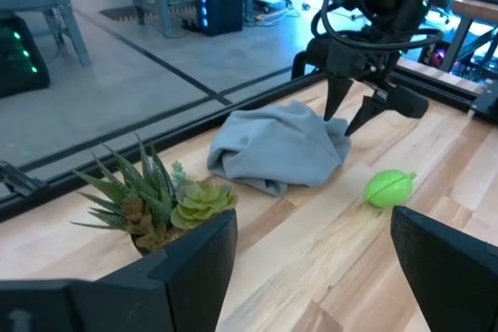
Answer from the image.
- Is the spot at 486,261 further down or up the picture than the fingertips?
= down
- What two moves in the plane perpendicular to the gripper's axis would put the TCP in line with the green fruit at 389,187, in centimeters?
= right: 12.6 and down: 10.1
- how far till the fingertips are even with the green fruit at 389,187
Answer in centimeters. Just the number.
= 26.4
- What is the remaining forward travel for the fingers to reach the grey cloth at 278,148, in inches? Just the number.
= 11.9
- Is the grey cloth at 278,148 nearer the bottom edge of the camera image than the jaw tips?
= no
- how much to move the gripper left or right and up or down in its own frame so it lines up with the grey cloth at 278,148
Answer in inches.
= left: 0.8 and down: 2.3
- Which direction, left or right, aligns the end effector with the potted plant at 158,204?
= left
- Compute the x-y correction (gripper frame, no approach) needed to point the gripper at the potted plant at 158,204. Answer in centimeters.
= left: 12.5 and down: 6.6
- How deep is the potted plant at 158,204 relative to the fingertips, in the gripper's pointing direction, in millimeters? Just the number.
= 144
